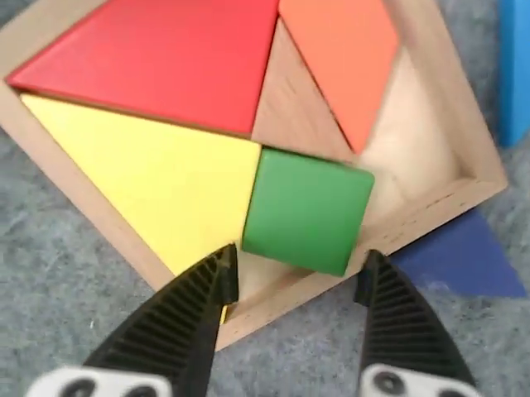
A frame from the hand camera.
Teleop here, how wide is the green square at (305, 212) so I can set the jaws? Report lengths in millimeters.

37 millimeters.

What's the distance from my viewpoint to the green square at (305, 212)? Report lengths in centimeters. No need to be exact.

12 centimeters.

